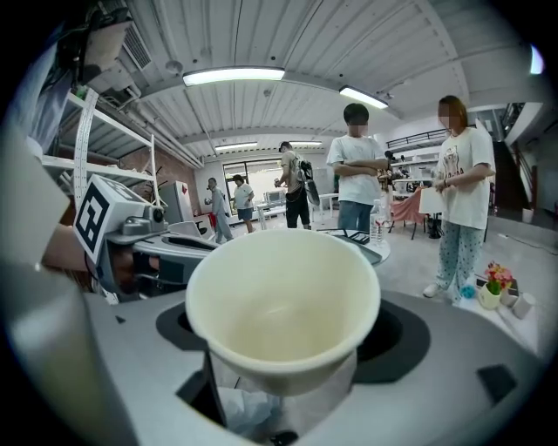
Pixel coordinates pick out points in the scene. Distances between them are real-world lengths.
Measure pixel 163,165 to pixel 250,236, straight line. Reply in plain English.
It's about 3.76 m.
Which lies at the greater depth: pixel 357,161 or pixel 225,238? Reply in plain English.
It's pixel 225,238.
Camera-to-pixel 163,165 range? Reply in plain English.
2.31 m from the camera.
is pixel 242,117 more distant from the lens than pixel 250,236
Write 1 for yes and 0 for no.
1
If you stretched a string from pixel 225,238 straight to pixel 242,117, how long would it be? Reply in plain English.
That's roughly 2.91 m.
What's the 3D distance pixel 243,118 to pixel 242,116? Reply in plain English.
I get 0.09 m.
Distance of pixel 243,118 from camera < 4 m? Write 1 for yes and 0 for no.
1
